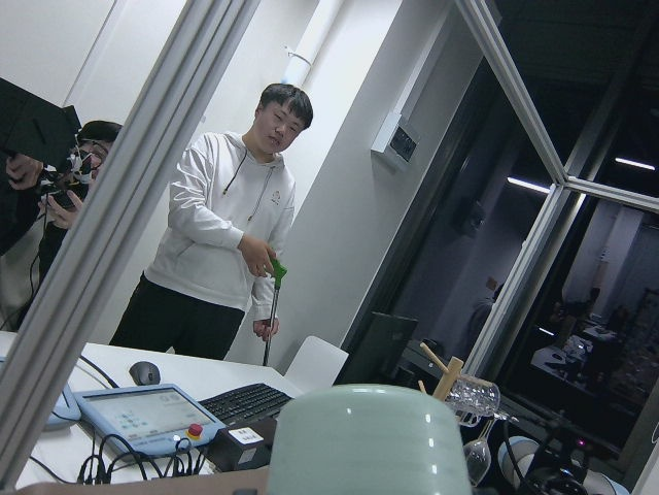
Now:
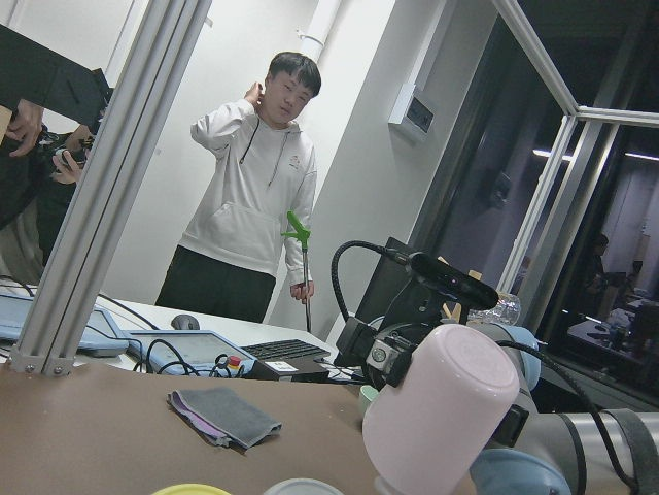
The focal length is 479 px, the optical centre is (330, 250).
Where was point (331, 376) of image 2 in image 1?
hidden
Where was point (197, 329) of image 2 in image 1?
[157, 382]
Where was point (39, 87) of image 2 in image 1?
[1, 126]
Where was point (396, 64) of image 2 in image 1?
[384, 91]
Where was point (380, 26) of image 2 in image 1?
[371, 52]
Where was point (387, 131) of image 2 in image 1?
[369, 158]
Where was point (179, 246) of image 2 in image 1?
[144, 278]
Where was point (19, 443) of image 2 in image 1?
out of view
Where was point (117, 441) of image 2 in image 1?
out of view
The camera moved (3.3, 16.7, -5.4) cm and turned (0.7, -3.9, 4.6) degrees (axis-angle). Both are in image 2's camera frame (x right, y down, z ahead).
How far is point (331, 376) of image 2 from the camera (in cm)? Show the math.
Same point in image 1: hidden, so can't triangulate
Estimated depth ≈ 126.0 cm
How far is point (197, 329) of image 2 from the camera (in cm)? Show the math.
Same point in image 1: (157, 382)
Lens distortion: small
Without the rotation = (157, 382) rotated by (-0.7, 3.9, -4.6) degrees = (204, 397)
Disparity in y = 397 - 329 = 68 px
Pixels from centre = 397 - 250 = 147 px
Depth = (focal length · move down - pixels from centre · move ahead) / disparity = (479 · 16.7 - 147 · (-5.4)) / 68 = (7999.3 - (-793.8)) / 68 = 8793.1 / 68 = 129.3 cm
